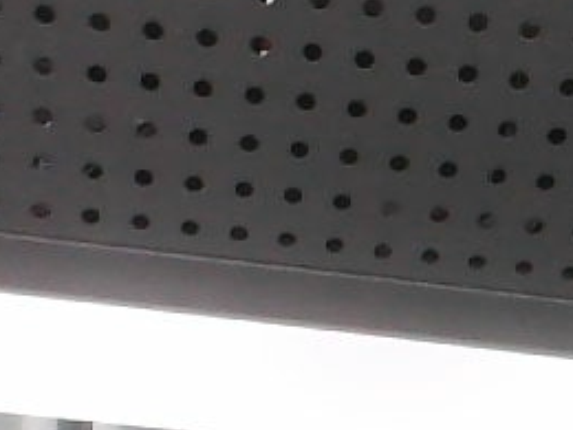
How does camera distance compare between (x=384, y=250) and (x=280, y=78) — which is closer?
(x=280, y=78)

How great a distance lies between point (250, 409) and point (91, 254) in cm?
7.3

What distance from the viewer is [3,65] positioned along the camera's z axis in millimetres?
336

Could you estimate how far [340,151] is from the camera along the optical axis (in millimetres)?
345

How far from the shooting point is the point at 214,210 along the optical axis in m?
0.355

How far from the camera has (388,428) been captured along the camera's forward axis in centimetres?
35.5

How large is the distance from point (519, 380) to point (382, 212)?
7.6 centimetres

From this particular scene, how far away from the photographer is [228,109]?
340mm

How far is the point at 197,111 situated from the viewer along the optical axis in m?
0.340

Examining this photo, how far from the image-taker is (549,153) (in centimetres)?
34.2

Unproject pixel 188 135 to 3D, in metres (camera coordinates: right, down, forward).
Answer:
(-0.031, -0.025, 0.344)

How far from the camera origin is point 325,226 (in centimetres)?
35.6

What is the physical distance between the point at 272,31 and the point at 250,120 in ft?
0.095

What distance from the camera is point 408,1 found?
32.5cm

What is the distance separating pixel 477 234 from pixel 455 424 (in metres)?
0.063

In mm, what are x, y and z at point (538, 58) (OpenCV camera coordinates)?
(77, -48, 330)

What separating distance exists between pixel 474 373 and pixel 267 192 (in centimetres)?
9.5

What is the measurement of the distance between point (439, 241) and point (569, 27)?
8.0 centimetres

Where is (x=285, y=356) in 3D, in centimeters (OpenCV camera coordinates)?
(0.0, 4.8, 36.4)
